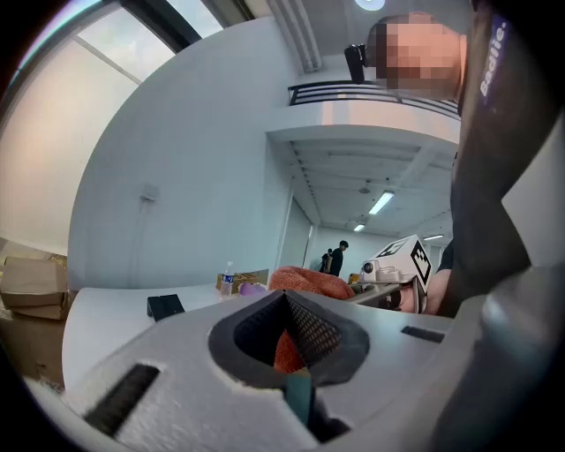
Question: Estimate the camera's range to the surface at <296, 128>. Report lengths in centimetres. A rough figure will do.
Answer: Roughly 131 cm from the viewpoint.

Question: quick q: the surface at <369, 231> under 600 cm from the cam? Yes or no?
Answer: Yes.

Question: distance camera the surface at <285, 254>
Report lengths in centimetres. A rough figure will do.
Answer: Close to 320 cm.

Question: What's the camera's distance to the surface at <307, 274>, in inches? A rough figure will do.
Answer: Close to 7 in.

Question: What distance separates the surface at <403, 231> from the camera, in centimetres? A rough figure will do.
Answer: Maybe 414 cm.

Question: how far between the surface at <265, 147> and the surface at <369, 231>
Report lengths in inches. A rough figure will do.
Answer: Just about 185 in.

